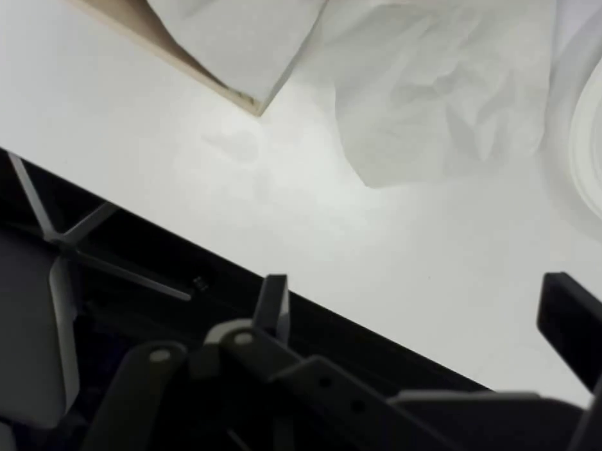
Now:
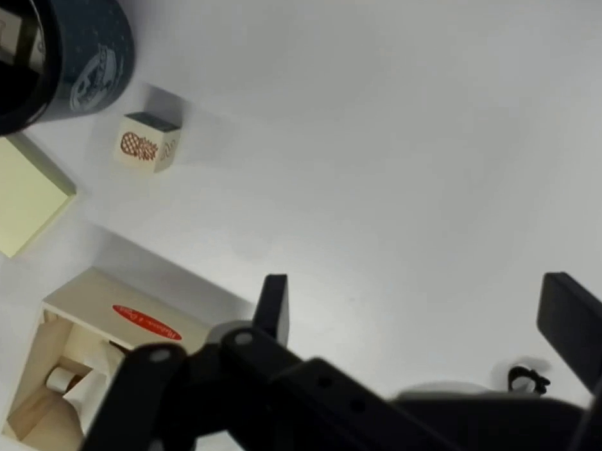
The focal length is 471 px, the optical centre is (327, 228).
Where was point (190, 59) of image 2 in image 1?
out of view
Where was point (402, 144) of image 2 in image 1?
out of view
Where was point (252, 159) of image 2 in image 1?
out of view
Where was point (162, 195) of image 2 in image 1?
out of view
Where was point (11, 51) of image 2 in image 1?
out of view
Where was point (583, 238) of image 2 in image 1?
out of view
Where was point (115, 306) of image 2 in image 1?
out of view
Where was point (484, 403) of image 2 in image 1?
on the gripper
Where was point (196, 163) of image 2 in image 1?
out of view
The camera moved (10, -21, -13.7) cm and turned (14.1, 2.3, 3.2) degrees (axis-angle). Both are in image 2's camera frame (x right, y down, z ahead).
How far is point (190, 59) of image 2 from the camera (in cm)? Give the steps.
Same point in image 1: out of view, so can't triangulate
Depth by eye ≈ 32.2 cm
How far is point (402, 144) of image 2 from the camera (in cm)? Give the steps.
Same point in image 1: out of view, so can't triangulate
Depth by eye ≈ 32.6 cm
